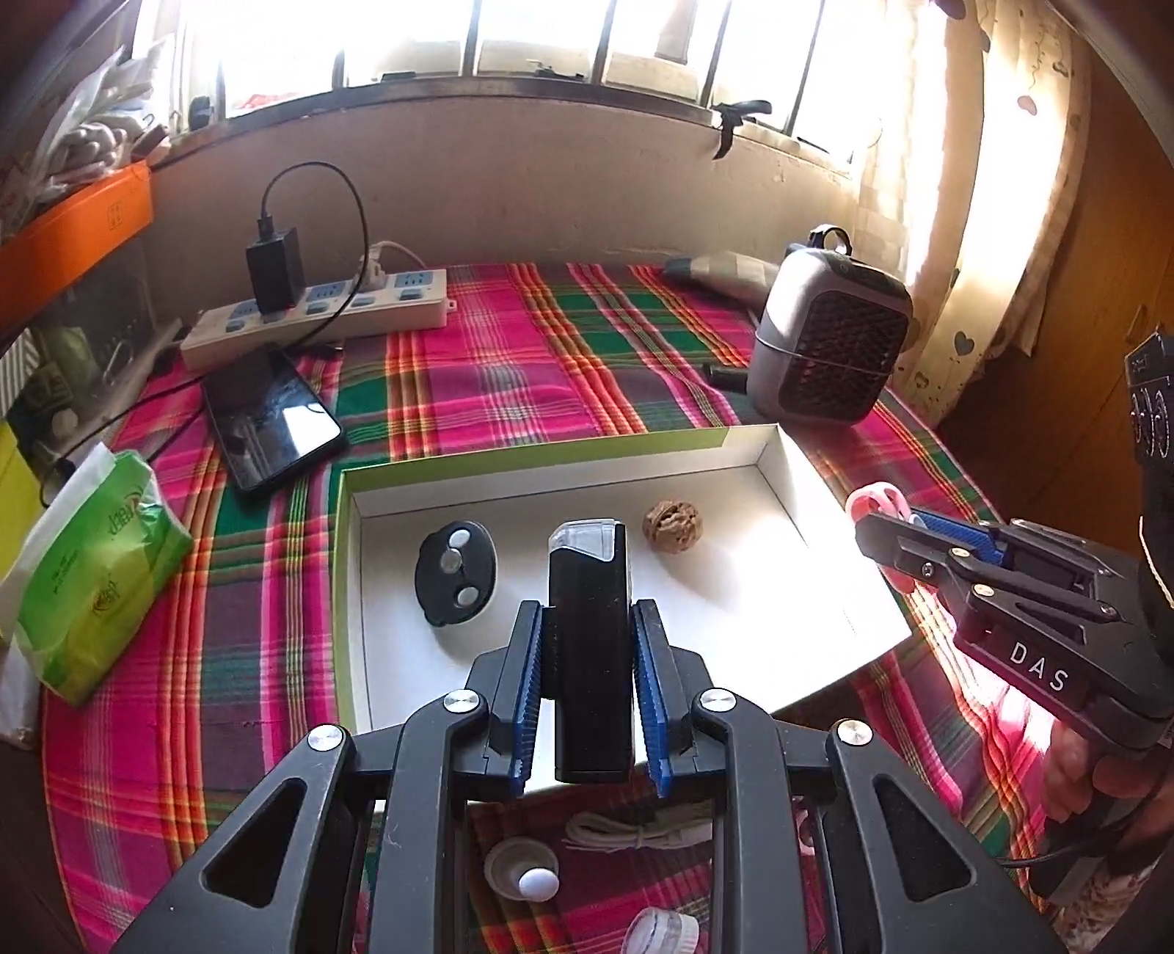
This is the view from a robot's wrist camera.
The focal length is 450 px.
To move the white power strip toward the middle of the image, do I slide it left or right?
right
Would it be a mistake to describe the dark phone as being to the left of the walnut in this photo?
no
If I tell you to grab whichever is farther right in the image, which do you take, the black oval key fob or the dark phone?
the black oval key fob
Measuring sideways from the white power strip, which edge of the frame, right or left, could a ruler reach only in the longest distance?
right
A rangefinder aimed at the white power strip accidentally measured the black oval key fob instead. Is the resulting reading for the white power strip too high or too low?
too low
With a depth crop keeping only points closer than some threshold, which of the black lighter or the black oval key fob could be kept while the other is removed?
the black lighter
